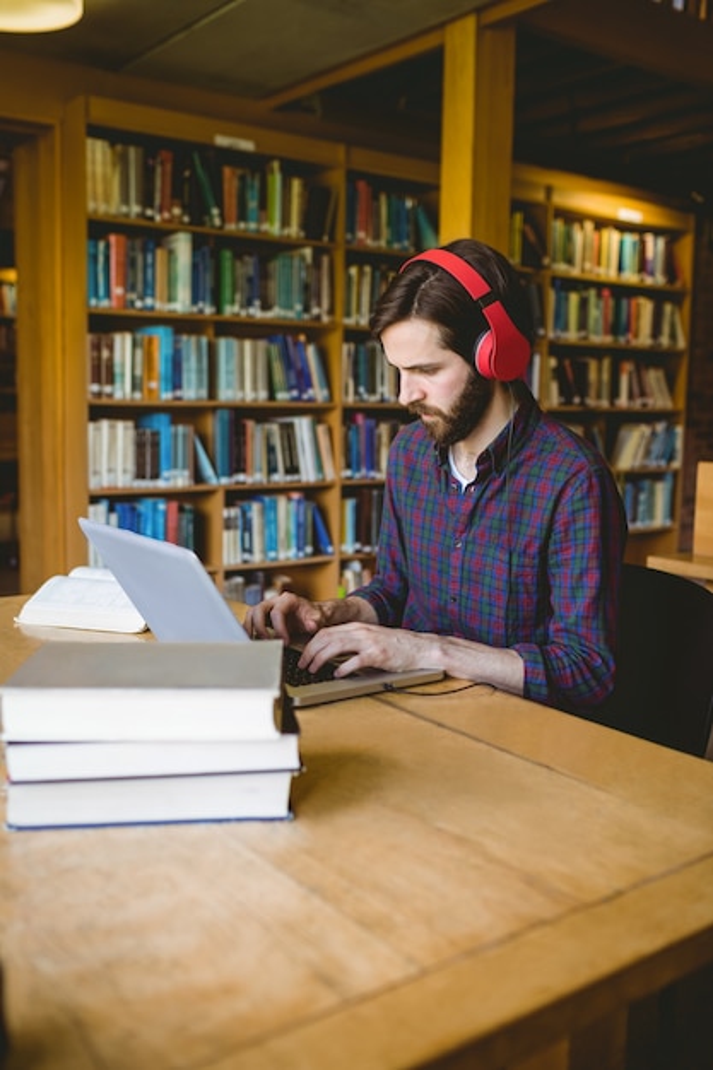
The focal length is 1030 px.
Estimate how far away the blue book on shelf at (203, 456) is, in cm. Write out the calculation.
Endpoints: (193, 435), (214, 485)
True size ≈ 23.5 cm
Apparent size = √((214 − 193)² + (485 − 435)²) = 54 px
Distance = focal length × true size ÷ apparent size = 1030 × 23.5 ÷ 54 = 448.2 cm
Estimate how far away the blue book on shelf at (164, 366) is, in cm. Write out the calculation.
Endpoints: (146, 326), (171, 398)
True size ≈ 31.3 cm
Apparent size = √((171 − 146)² + (398 − 326)²) = 76 px
Distance = focal length × true size ÷ apparent size = 1030 × 31.3 ÷ 76 = 424.2 cm
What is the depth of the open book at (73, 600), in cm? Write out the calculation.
Endpoints: (17, 617), (147, 627)
True size ≈ 23.8 cm
Apparent size = √((147 − 17)² + (627 − 617)²) = 130 px
Distance = focal length × true size ÷ apparent size = 1030 × 23.8 ÷ 130 = 188.6 cm
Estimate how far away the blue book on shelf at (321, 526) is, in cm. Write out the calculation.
Endpoints: (314, 503), (326, 554)
True size ≈ 24.8 cm
Apparent size = √((326 − 314)² + (554 − 503)²) = 52 px
Distance = focal length × true size ÷ apparent size = 1030 × 24.8 ÷ 52 = 491.2 cm
